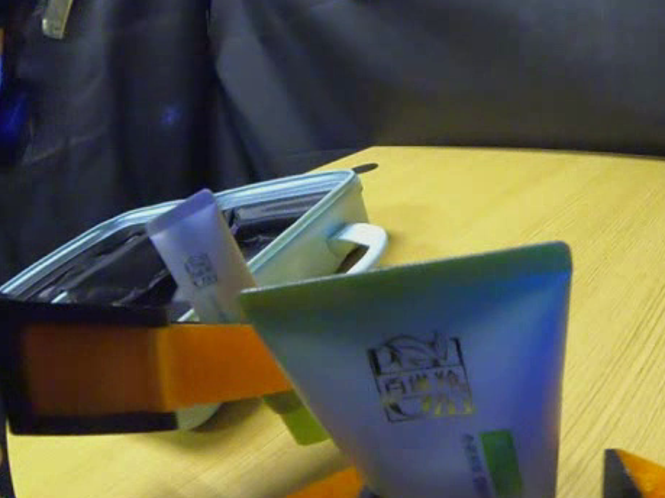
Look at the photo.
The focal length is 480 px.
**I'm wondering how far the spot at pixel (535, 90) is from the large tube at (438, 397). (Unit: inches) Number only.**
24.2

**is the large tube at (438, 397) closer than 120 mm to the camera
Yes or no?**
Yes.

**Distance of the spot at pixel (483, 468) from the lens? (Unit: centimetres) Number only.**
8.5

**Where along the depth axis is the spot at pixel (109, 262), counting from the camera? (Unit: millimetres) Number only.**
433

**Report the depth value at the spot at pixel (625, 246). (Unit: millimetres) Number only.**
318

